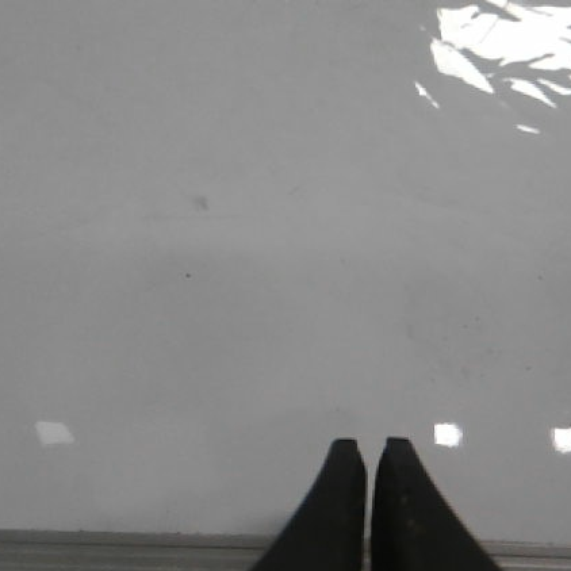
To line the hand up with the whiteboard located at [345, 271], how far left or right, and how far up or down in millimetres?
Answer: 5 mm to the left / 23 mm up
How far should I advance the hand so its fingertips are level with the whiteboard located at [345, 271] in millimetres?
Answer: 52 mm
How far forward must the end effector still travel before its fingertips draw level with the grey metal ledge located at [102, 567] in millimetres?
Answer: 17 mm
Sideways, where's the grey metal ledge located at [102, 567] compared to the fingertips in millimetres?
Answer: 57 mm to the left
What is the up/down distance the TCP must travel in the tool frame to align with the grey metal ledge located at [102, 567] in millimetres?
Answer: 32 mm down
